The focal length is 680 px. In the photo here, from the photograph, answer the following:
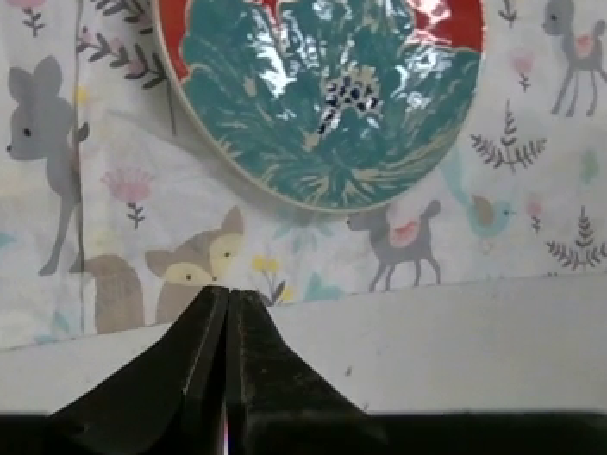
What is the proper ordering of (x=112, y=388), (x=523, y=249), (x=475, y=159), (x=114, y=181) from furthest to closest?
(x=523, y=249)
(x=475, y=159)
(x=114, y=181)
(x=112, y=388)

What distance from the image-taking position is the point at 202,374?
0.094m

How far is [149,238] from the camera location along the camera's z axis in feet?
1.094

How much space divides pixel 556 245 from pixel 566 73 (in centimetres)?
12.5

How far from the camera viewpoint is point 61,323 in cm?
31.3

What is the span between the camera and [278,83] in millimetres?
363

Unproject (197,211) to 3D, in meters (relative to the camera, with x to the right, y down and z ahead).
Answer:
(-0.055, -0.008, 0.346)

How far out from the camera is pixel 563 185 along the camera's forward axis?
504mm

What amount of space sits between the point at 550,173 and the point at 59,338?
356mm

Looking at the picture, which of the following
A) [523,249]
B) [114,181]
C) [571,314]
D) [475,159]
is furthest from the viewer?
[571,314]

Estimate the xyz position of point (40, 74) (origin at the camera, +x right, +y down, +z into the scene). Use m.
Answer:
(-0.122, -0.071, 0.303)

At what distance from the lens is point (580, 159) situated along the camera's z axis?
51.2 centimetres

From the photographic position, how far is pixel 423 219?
0.431 meters

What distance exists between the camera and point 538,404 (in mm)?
500

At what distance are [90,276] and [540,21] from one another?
35.8cm

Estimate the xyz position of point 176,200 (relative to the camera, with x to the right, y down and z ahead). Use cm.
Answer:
(-6.5, -1.4, 34.0)

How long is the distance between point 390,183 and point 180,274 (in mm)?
132

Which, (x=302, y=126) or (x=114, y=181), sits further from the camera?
(x=302, y=126)

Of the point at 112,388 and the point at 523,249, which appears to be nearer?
the point at 112,388

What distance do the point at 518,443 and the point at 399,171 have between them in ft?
1.204

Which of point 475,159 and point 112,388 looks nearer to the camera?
point 112,388

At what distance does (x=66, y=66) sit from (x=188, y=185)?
83 mm

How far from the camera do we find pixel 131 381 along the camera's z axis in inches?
3.51
